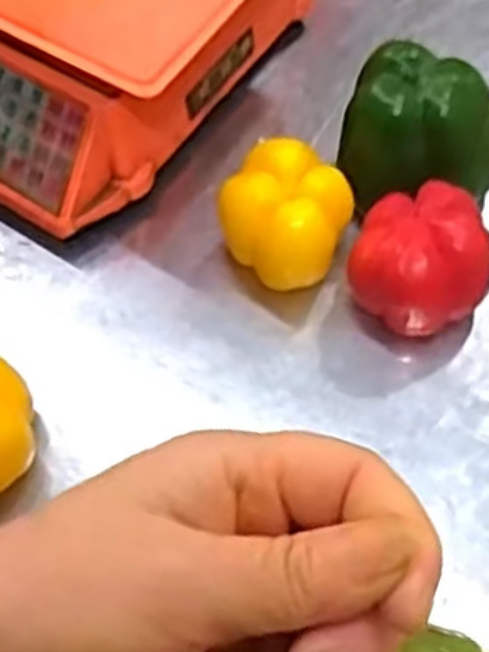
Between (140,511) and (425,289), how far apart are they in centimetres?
40.2

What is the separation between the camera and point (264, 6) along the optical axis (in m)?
0.706

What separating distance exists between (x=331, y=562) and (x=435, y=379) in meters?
0.426

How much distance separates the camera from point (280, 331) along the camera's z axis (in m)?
0.635

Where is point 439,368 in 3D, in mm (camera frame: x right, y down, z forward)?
(124, 28, 620)

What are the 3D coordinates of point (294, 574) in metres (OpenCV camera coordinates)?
(0.011, 0.053, 0.202)

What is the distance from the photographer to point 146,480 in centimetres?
21.4

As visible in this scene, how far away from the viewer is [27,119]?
64.4 cm

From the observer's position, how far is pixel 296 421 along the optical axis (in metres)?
0.601

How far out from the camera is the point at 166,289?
65.6 cm

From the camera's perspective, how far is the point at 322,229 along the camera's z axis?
1.971 ft

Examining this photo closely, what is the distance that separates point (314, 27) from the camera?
0.771 meters

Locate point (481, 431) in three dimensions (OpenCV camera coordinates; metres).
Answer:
(0.146, 0.065, 0.595)

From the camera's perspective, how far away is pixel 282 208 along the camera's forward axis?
0.595m

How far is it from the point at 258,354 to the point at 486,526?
178 mm

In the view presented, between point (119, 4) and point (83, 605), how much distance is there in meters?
0.498

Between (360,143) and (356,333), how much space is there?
119 mm

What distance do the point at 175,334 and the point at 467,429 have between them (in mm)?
195
